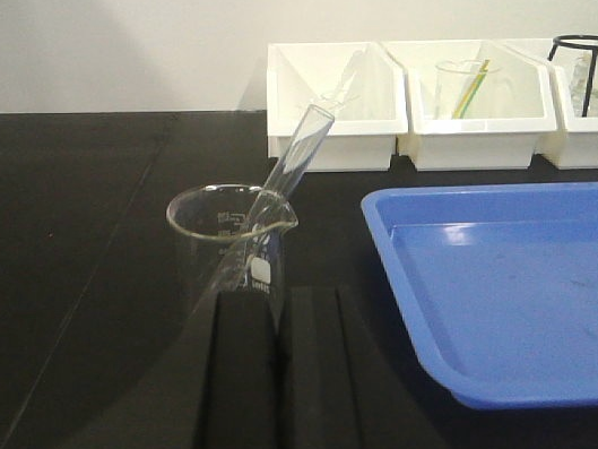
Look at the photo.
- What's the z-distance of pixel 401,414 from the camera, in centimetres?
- About 7.9 cm.
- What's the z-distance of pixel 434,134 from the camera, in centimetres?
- About 59.6 cm.
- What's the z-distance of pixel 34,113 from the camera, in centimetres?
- About 85.9 cm.
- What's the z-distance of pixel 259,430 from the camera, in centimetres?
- About 7.8 cm.
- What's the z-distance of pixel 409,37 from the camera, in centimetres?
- About 82.8 cm.
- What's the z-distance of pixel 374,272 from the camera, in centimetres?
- About 45.8 cm.
